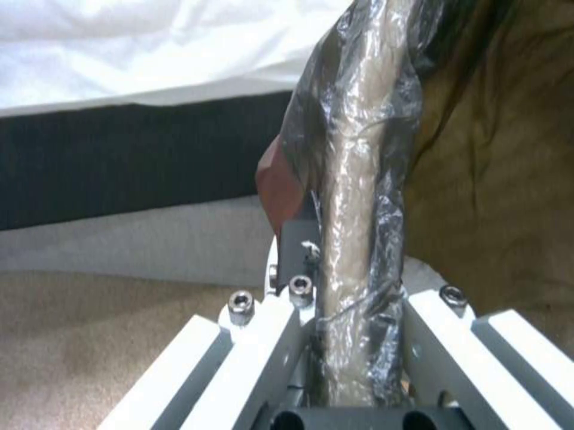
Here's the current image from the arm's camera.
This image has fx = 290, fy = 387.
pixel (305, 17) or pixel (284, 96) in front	pixel (305, 17)
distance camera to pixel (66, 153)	302 millimetres
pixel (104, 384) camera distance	462 millimetres
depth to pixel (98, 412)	443 millimetres
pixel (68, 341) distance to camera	486 millimetres
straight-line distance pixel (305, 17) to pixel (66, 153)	265 millimetres
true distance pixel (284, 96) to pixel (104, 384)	441 millimetres
